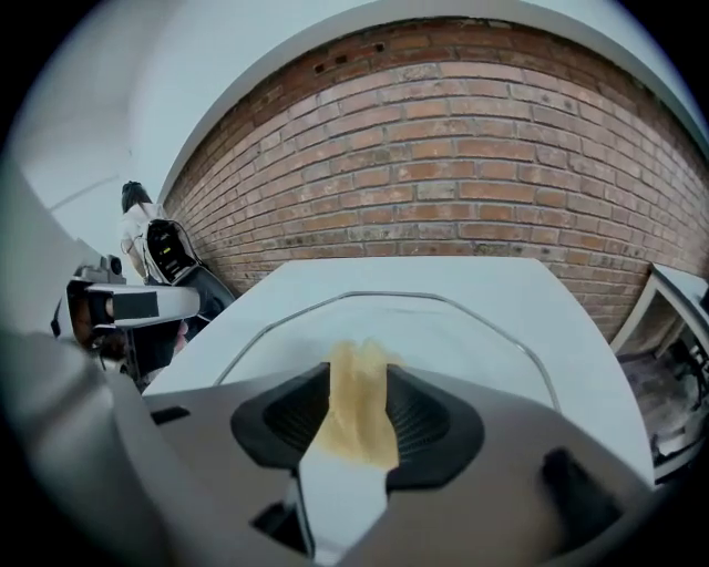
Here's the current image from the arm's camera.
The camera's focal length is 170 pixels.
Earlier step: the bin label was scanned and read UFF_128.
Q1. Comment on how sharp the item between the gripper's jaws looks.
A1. soft and blurry

Q2. Would you say the point at 443,322 lies more than 10 cm from where the camera is?
A2. yes

Q3. Give me the depth of the spot at 444,186. Give it in cm. Reply in plain English.
A3. That's 41.2 cm.

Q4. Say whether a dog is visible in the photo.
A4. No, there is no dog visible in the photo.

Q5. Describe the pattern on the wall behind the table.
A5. rows of reddish bricks with pale mortar

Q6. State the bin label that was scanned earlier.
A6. UFF_128

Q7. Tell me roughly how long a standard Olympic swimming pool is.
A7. An Olympic swimming pool is 50 metres long.

